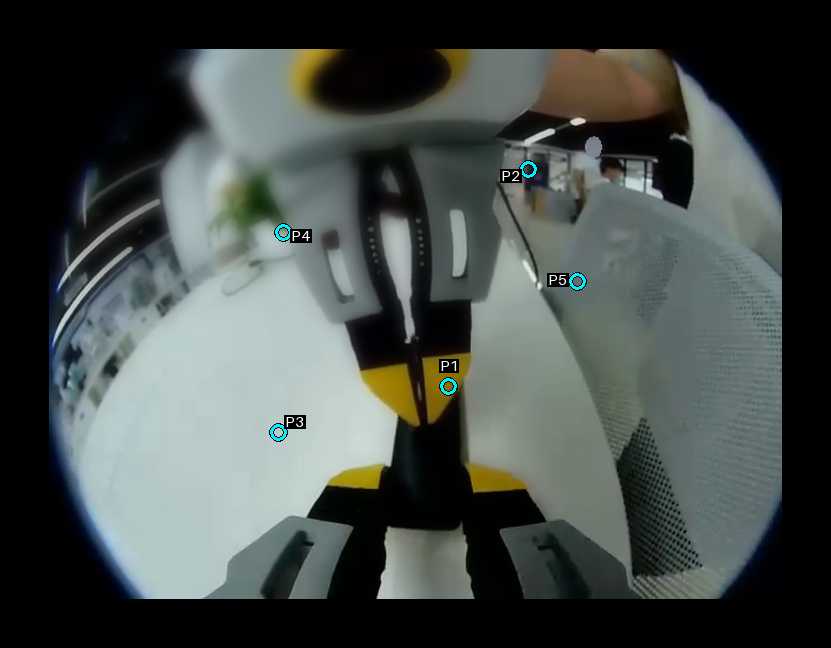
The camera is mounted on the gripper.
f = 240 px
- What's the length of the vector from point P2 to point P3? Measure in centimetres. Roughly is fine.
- 466 centimeters
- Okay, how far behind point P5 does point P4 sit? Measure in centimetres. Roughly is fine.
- 26 centimeters
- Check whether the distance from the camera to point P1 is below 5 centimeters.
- no
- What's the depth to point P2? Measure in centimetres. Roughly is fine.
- 312 centimeters
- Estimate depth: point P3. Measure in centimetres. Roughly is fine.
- 15 centimeters
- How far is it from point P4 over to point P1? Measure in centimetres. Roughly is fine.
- 64 centimeters
